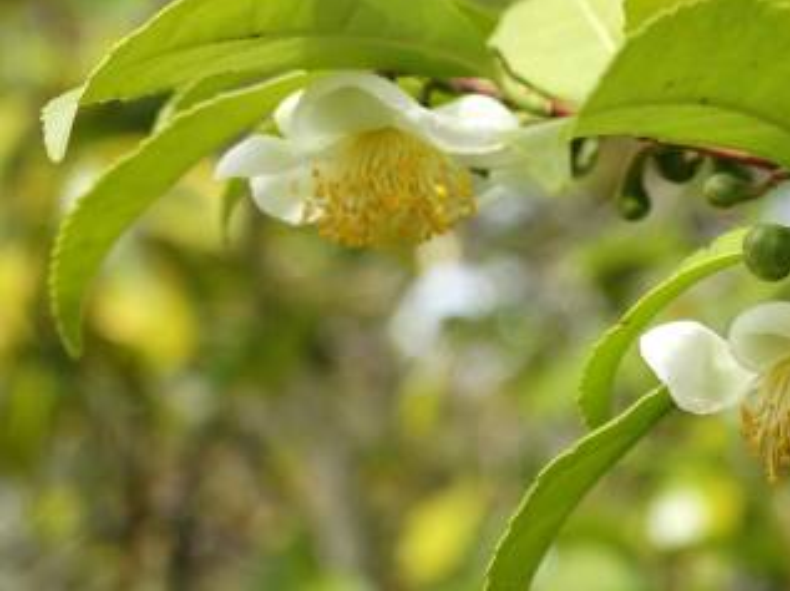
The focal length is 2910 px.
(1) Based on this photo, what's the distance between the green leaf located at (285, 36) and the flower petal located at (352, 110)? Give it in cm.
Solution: approx 2.6 cm
